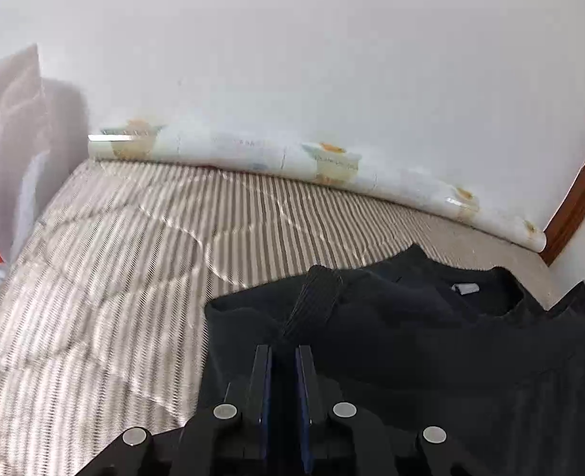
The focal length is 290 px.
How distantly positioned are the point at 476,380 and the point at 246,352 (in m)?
0.19

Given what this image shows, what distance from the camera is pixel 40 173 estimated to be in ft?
0.84

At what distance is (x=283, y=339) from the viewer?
0.15 m

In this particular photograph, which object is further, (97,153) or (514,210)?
(514,210)

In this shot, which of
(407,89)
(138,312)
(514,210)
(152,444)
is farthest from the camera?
(514,210)

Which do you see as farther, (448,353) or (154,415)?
(448,353)

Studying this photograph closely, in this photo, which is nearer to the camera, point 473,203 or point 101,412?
point 101,412

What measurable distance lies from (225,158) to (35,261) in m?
0.23

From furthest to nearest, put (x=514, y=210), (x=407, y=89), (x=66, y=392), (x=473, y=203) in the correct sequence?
(x=514, y=210) → (x=473, y=203) → (x=407, y=89) → (x=66, y=392)

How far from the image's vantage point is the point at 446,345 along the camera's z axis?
0.20 metres

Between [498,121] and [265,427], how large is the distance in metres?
0.55

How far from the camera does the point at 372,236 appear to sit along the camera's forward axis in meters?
0.32

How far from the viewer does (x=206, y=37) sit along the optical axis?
0.920 ft

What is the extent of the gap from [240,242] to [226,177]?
0.11 meters

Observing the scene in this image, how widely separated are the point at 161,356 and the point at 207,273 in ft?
0.26

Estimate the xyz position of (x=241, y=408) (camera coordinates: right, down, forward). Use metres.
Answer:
(-0.014, 0.049, 0.073)

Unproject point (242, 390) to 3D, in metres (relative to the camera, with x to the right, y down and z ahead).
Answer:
(-0.016, 0.049, 0.084)

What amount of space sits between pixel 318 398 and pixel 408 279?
19.0 cm

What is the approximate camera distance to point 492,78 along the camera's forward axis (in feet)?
1.10

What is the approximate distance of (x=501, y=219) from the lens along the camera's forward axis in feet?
1.49

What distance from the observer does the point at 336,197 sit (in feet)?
1.20

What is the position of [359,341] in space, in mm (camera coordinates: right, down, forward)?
(43, 64, 171)

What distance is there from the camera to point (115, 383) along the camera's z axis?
13.5cm
